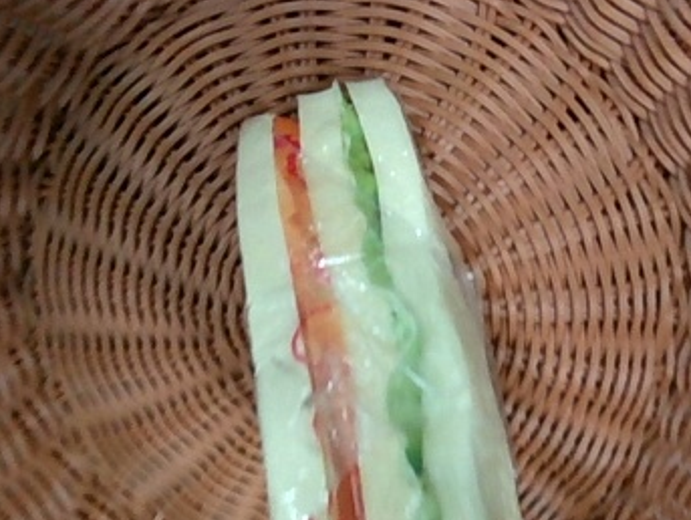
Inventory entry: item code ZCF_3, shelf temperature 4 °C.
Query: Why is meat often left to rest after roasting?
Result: So it keeps its juices
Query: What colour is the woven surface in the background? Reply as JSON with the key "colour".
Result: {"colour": "brown"}
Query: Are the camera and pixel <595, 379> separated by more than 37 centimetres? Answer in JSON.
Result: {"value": false}
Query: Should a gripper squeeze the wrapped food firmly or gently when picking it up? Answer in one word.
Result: Gently
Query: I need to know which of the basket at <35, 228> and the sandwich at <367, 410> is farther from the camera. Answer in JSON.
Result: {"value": "basket"}
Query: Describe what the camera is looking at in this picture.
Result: A sandwich in clear plastic wrap lies in a brown woven basket. It has three layers of pale bread, with an orange-red filling in one gap and a green filling in the other. The basket's weave fills the rest of the view.
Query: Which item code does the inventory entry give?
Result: The item code in the entry is ZCF_3.
